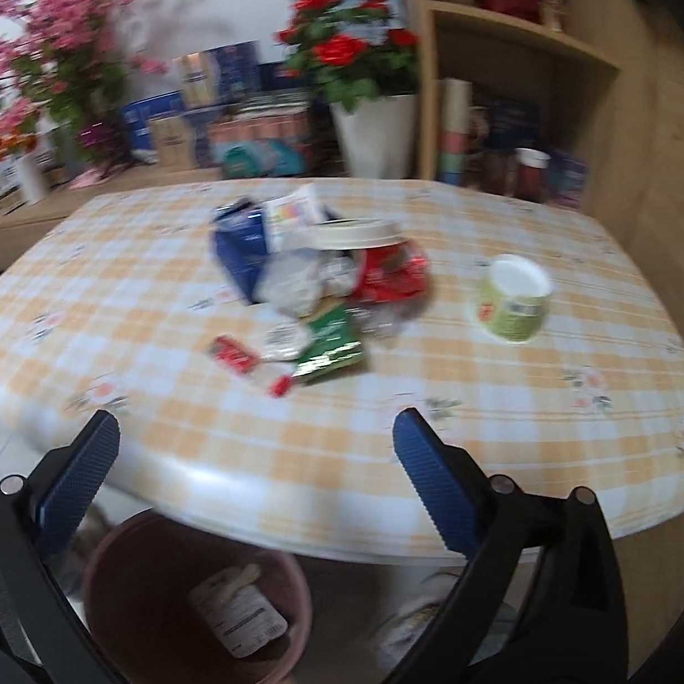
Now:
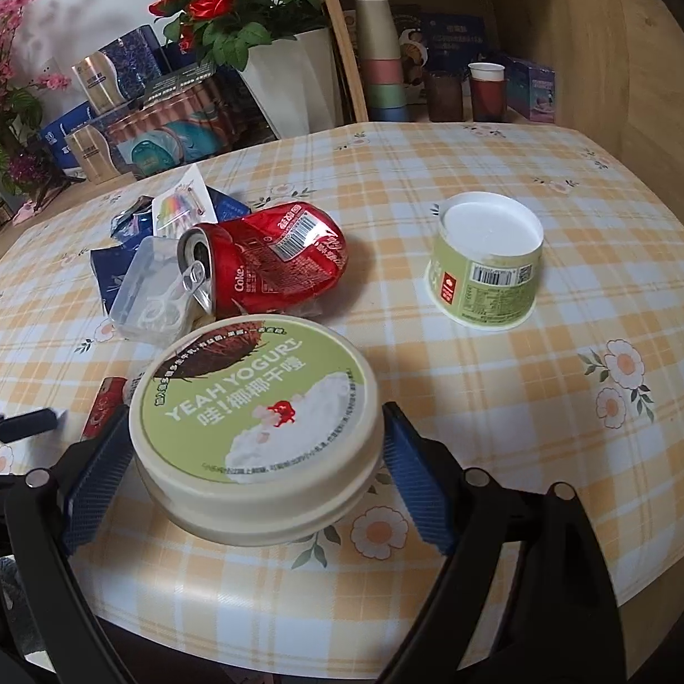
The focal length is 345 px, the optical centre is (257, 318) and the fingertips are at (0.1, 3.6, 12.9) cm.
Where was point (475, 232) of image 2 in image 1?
[510, 280]
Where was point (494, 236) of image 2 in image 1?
[520, 285]
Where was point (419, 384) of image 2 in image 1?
[466, 364]
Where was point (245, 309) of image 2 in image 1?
[373, 296]
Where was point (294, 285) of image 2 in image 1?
[402, 287]
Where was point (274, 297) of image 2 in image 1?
[392, 292]
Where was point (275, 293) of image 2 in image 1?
[393, 290]
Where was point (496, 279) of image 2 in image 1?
[519, 309]
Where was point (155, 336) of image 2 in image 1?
[283, 306]
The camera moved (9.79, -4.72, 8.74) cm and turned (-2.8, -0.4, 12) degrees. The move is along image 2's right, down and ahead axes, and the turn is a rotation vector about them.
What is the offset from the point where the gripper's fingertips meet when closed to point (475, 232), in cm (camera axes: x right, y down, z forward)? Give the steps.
Same point in image 1: (510, 280)
Lens distortion: too large to triangulate
Depth by eye ≈ 17.0 cm
Right of the camera ≈ 12.9 cm
Down from the camera ≈ -5.1 cm
From the fingertips = (right, down, depth) − fingertips = (12.9, -5.1, 17.0) − (0.1, 3.6, 12.9) = (12.8, -8.7, 4.1) cm
Between the fingers? no
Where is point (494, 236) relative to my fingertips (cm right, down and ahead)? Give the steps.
Same point in image 1: (520, 285)
Lens distortion: too large to triangulate
Depth by eye ≈ 16.3 cm
Right of the camera ≈ 13.9 cm
Down from the camera ≈ -4.8 cm
From the fingertips = (right, down, depth) − fingertips = (13.9, -4.8, 16.3) − (0.1, 3.6, 12.9) = (13.8, -8.4, 3.4) cm
Between the fingers? no
